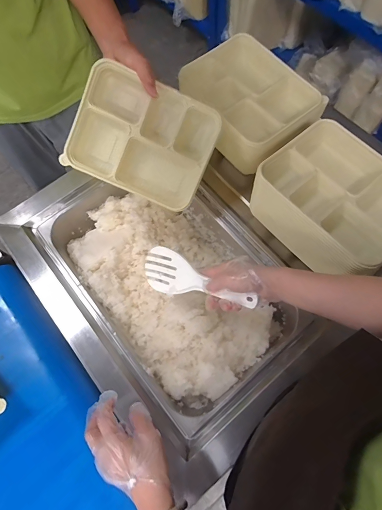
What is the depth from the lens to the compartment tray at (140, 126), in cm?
60.0
